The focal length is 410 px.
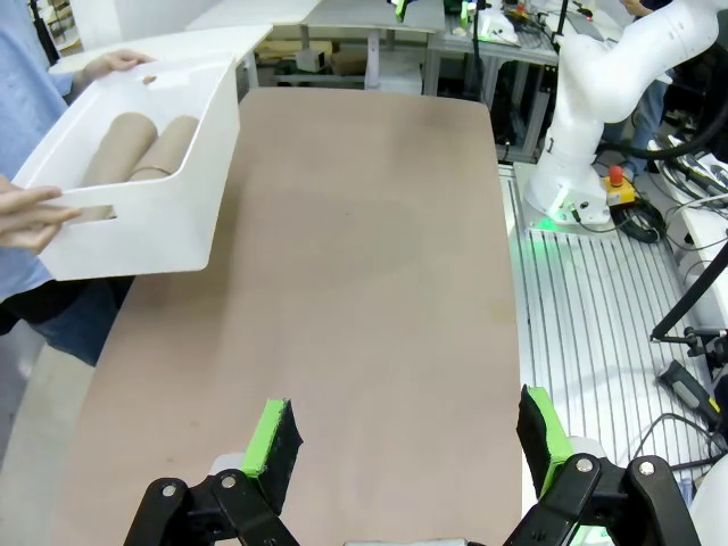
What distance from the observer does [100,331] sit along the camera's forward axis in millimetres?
700

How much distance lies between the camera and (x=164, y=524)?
0.247ft

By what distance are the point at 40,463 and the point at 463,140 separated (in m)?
1.880

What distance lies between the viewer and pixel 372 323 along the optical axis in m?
0.566

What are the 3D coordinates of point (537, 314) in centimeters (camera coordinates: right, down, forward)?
(33.0, 6.5, 73.9)

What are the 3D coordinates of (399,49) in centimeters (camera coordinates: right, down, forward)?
(20.4, -132.9, 211.6)

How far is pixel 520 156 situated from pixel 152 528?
7.551 ft

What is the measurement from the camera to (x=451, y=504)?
16.51 inches

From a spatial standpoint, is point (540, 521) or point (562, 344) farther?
point (562, 344)

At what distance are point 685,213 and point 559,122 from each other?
42.3cm

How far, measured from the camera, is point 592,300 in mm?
755

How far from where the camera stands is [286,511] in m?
0.414

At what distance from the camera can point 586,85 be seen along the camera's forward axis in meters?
0.614

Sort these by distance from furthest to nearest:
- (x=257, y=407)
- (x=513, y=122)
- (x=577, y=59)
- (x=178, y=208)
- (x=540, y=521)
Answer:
(x=513, y=122) > (x=577, y=59) > (x=257, y=407) > (x=178, y=208) > (x=540, y=521)

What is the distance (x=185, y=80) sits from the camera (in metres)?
0.565

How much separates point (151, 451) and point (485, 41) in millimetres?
1967

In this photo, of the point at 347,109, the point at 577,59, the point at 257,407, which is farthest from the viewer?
the point at 347,109

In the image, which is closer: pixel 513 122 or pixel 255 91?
pixel 255 91

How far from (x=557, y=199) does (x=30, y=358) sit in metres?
2.164

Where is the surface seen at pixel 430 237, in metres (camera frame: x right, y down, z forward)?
(0.107, -0.070, 0.661)

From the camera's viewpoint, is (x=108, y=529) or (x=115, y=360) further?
(x=115, y=360)

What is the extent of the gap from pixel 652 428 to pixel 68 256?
3.066ft

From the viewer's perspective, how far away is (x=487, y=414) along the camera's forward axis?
0.486 m
